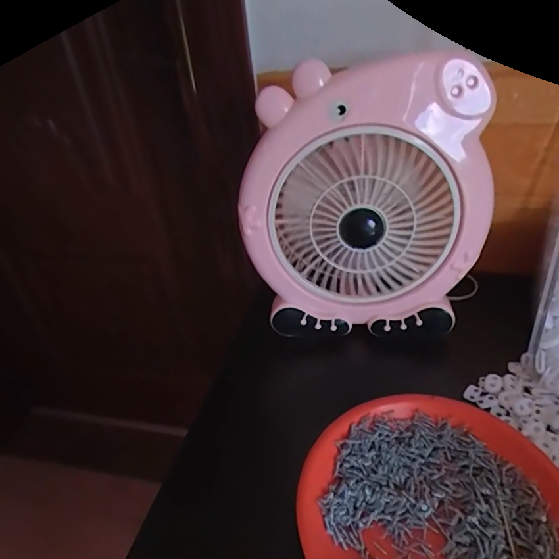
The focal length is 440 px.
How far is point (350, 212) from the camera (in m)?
0.40
